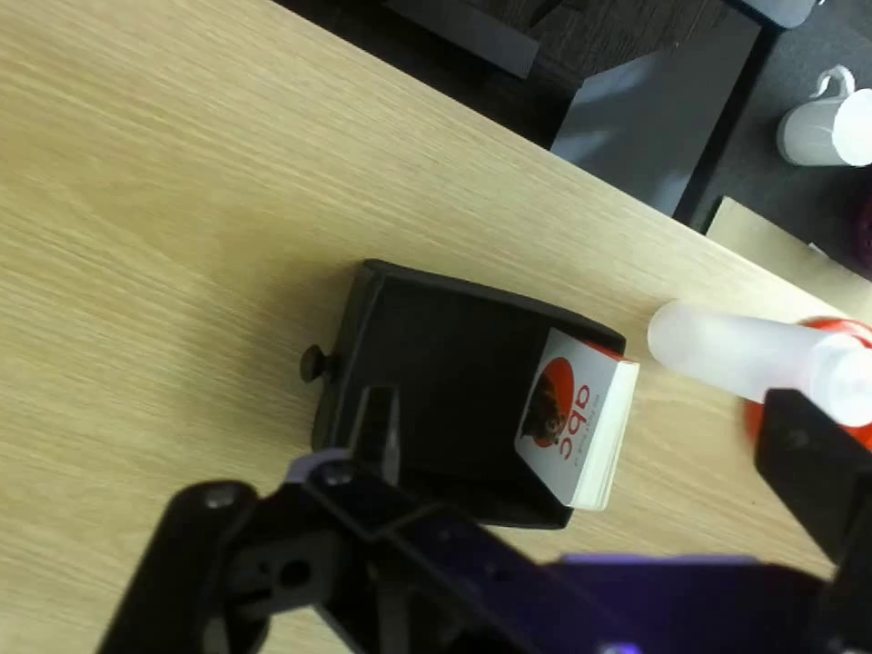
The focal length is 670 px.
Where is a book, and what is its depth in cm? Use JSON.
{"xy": [569, 437], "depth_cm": 40.5}
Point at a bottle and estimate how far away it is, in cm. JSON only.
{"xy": [751, 355], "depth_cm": 39.8}
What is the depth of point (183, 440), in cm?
43.2
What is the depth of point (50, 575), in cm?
42.7
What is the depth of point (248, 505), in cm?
10.6
